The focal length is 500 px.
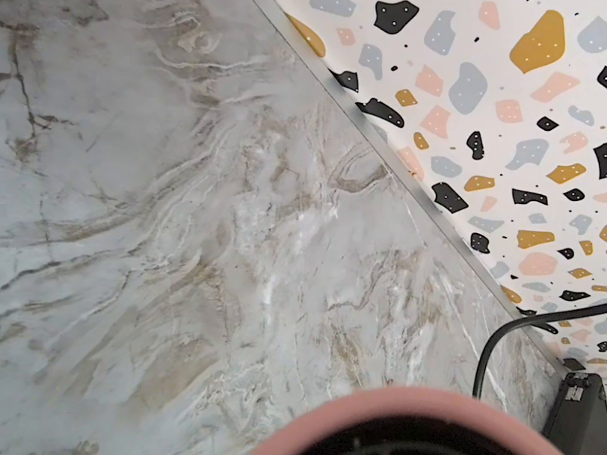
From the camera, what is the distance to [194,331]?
35.6cm

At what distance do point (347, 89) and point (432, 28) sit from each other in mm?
114

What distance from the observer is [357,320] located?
46.6cm

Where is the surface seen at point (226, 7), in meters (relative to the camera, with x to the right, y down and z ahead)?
(-0.056, -0.159, 0.400)

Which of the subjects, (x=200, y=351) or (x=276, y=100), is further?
(x=276, y=100)

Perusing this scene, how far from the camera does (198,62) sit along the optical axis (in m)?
0.377

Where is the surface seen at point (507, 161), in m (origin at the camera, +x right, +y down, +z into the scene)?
(0.214, -0.064, 0.495)

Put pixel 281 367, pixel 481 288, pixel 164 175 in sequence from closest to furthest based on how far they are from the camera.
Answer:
pixel 164 175, pixel 281 367, pixel 481 288

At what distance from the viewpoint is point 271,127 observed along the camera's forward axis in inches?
16.48

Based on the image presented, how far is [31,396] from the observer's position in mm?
291

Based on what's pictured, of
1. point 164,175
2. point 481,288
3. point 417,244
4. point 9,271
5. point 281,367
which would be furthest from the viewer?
point 481,288

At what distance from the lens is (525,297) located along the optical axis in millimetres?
709

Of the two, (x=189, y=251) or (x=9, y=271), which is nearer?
(x=9, y=271)

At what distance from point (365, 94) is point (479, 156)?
135mm

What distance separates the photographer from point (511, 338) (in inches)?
27.30

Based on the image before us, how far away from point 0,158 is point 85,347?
10.3cm

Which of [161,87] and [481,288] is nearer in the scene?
[161,87]

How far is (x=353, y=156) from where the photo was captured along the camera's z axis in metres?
0.486

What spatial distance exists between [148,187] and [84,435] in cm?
13.6

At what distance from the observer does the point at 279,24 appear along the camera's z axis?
44.0 centimetres

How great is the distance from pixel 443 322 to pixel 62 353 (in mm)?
398

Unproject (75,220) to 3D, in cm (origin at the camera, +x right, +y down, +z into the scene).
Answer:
(-12.3, -0.5, 31.3)

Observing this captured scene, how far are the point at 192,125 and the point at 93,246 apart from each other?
101mm
